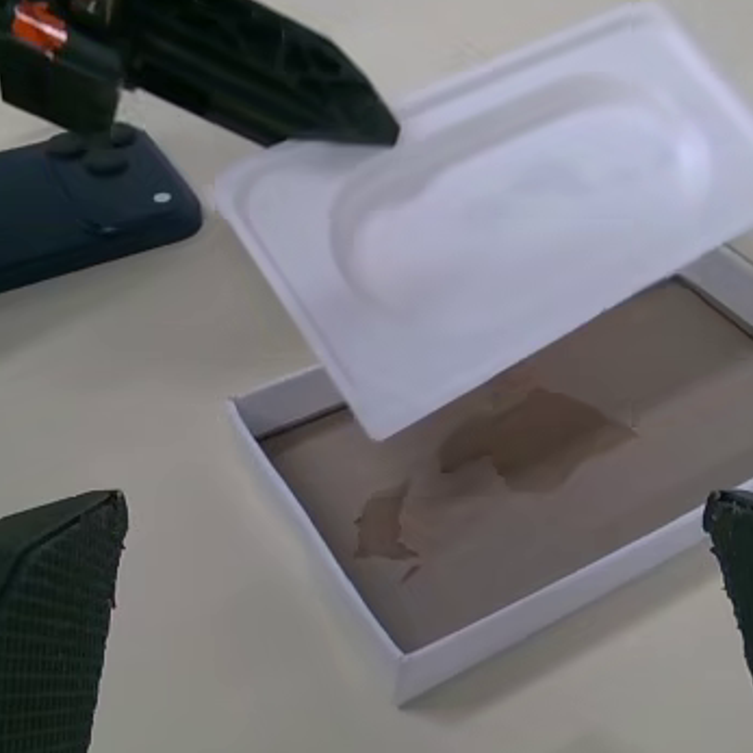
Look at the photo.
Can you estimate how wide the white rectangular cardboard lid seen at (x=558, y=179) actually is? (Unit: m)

Probably around 0.08 m.

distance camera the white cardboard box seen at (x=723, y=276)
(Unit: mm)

269 mm or so.

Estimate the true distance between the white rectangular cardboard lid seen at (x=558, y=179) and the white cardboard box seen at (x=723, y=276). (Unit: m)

Somewhere around 0.07 m.

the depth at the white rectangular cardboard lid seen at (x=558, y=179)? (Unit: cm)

Close to 24 cm.

